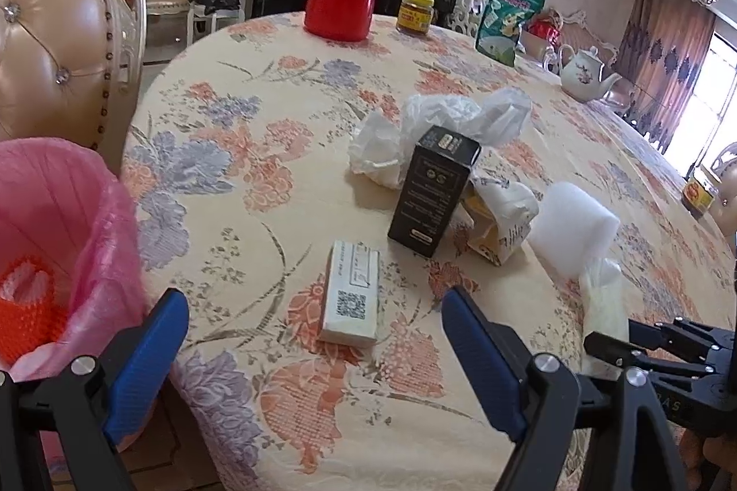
What's the grasp width for the black box (centimetres)?
Answer:
3.8 cm, roughly.
Tell me the distance from the camera to the black box. Measure in centimetres.
Answer:
Its depth is about 20.5 cm.
